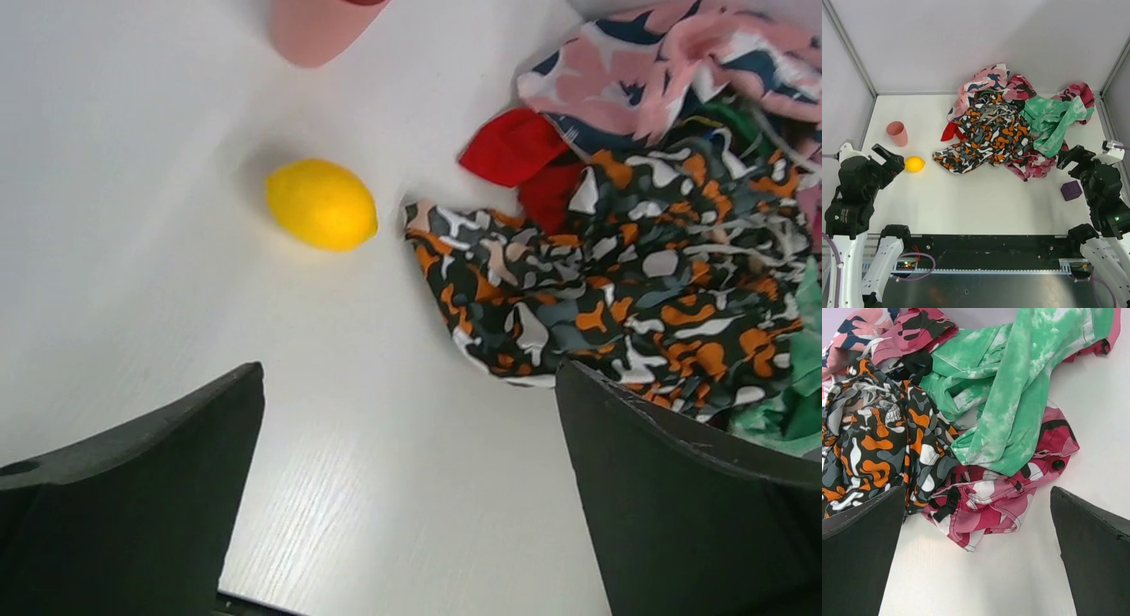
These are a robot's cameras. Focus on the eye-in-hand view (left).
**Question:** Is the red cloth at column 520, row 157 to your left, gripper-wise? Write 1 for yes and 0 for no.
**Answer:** 0

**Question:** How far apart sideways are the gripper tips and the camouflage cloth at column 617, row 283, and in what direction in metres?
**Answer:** Right by 0.175 m.

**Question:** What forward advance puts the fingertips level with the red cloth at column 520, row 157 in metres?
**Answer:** 0.342 m.

